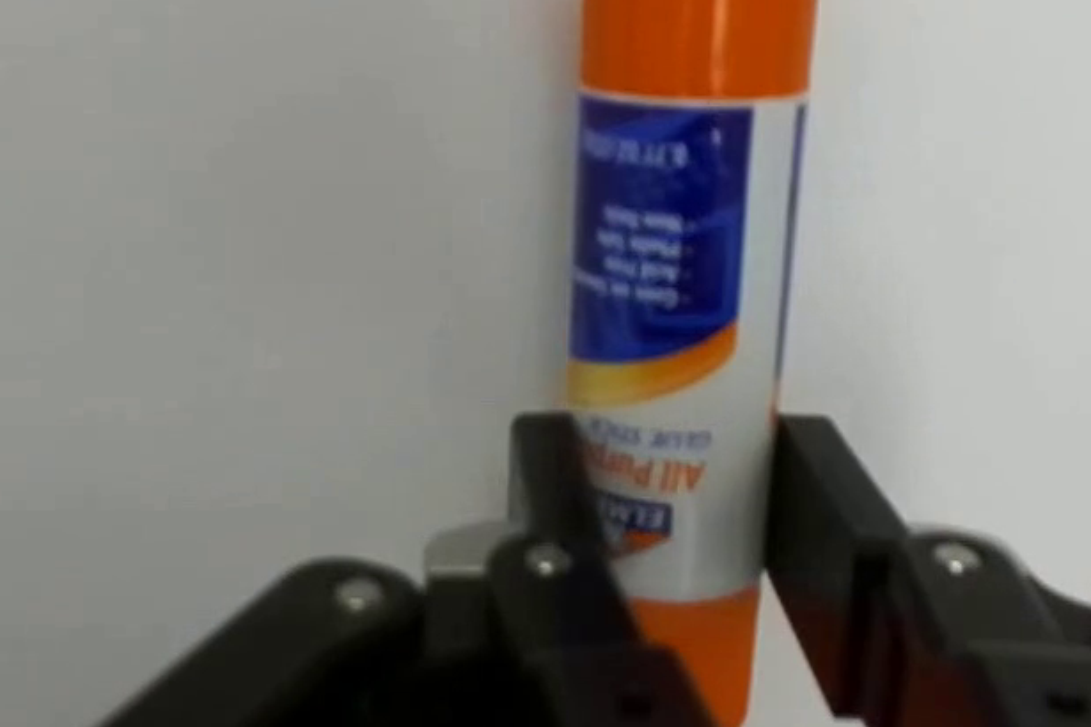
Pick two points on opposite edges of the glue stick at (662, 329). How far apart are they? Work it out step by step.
Actual size: about 2.5 cm
Edges: (570, 321), (780, 341)
Size in the image = sqrt((780 - 570)^2 + (341 - 321)^2) = 211 px
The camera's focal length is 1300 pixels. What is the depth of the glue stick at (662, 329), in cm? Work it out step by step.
Depth = focal length * actual size / size in the image = 1300 * 2.5 / 211 = 15.4 cm
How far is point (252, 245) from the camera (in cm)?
17.9
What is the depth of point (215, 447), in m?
0.191
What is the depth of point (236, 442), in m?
0.191
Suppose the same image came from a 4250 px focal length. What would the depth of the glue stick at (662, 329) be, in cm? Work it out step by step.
Depth = focal length * actual size / size in the image = 4250 * 2.5 / 211 = 50.4 cm
